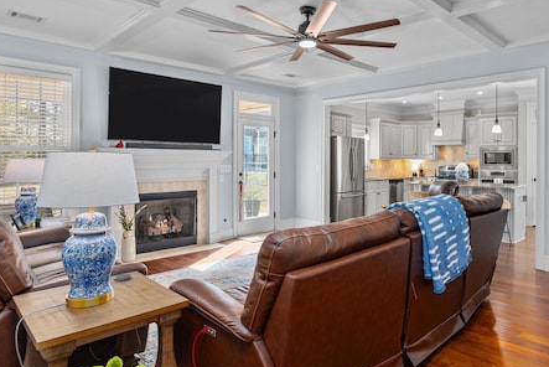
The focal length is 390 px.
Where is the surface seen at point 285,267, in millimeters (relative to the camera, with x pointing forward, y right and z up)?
(1636, 53, -337)

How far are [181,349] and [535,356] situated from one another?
218cm

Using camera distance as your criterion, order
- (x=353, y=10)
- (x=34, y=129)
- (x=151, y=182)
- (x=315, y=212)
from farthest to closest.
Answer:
(x=315, y=212) > (x=151, y=182) > (x=34, y=129) > (x=353, y=10)

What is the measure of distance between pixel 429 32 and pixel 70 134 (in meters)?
4.35

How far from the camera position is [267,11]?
3.69 m

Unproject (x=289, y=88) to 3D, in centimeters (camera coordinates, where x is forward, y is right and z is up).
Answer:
(713, 29, 176)

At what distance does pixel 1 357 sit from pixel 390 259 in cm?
200

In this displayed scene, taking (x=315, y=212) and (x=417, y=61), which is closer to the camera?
(x=417, y=61)

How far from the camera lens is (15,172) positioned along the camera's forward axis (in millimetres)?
4034

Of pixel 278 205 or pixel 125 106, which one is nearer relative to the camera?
pixel 125 106

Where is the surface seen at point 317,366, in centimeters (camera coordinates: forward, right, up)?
(183, 21, -82)

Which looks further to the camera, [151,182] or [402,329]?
[151,182]

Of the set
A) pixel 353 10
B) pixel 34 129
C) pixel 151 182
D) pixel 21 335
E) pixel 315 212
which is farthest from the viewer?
pixel 315 212

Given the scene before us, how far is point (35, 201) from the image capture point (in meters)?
4.28

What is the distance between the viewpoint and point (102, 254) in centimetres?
194

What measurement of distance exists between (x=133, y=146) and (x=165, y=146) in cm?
45

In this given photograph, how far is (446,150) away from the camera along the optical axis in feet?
28.6

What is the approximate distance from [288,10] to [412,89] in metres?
2.65

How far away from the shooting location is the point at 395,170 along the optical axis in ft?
30.9

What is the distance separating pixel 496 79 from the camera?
14.9 feet

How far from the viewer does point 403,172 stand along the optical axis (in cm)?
955

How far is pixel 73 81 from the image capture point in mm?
4940

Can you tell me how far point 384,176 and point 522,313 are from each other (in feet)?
20.5
